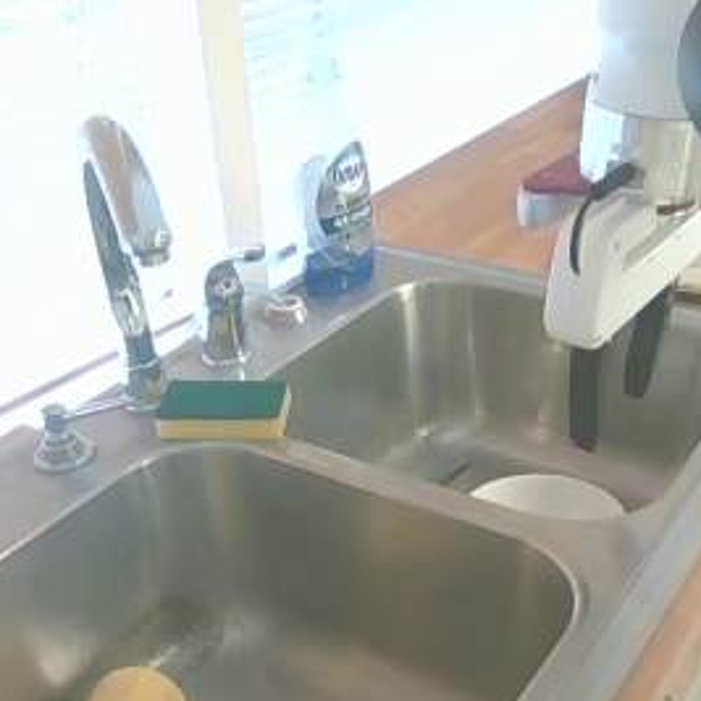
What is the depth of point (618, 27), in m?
0.574
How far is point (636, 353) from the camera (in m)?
0.754
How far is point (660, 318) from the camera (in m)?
0.731
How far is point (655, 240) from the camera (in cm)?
65.1
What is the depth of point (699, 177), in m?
0.609
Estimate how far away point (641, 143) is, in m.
0.595
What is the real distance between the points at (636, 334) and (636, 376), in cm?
3.3
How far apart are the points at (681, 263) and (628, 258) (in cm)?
9.8
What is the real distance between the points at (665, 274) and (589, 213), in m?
0.124
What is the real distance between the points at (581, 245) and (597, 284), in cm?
2.4
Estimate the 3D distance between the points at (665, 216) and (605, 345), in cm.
8.5
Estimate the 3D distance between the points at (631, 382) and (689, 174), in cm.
19.6
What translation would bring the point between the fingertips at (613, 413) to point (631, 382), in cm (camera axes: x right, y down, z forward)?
1.9, -2.4, 2.6
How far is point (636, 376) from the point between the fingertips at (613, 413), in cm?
4.1
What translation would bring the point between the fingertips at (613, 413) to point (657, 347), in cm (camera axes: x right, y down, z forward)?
3.3, -4.8, 0.4
